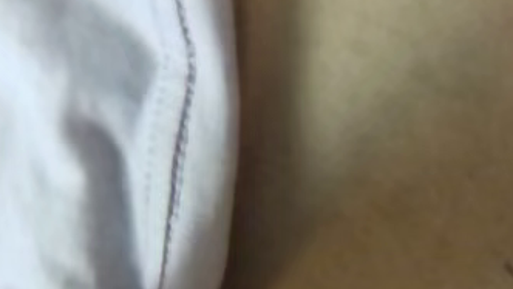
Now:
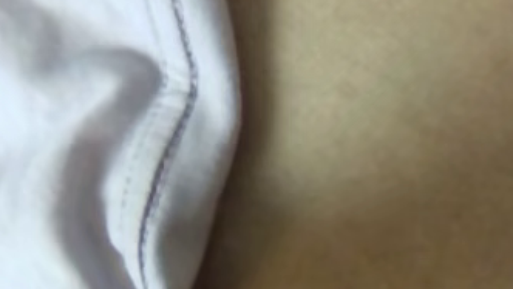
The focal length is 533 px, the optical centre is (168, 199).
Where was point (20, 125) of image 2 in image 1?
[26, 90]
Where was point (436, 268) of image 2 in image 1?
[449, 227]
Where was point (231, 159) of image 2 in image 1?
[241, 116]
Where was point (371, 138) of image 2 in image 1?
[383, 94]
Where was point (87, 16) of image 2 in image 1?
out of view
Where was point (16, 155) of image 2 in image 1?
[22, 115]
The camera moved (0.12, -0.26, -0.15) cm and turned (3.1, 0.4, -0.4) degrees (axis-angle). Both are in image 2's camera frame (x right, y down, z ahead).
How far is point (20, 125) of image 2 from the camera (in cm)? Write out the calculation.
Same point in image 1: (26, 90)
Lens distortion: too large to triangulate
Estimated depth ≈ 11.1 cm
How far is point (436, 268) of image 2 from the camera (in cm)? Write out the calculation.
Same point in image 1: (449, 227)
Lens distortion: too large to triangulate
Estimated depth ≈ 9.2 cm
